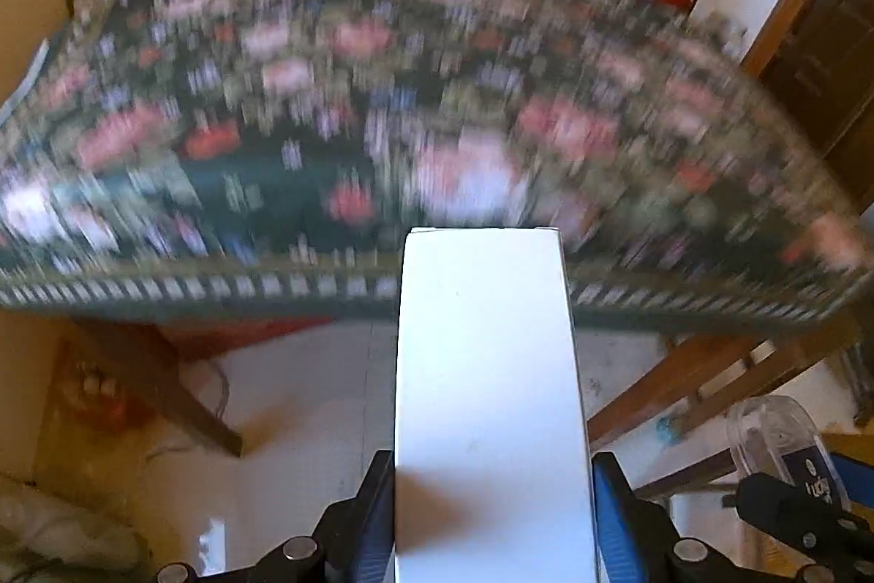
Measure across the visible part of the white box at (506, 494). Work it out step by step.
True span ~ 4.7 cm
Endpoints: (395, 501), (591, 490)
Apparent span = sqrt((591 - 395)**2 + (501 - 490)**2) = 196 px
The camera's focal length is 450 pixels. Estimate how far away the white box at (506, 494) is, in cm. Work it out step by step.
Distance = focal length * true span / apparent span = 450 * 4.7 / 196 = 10.8 cm
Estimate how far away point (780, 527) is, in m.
0.113
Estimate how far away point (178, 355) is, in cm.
78.0
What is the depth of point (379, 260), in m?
0.229
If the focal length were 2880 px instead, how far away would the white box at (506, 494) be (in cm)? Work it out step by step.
Distance = focal length * true span / apparent span = 2880 * 4.7 / 196 = 69.1 cm
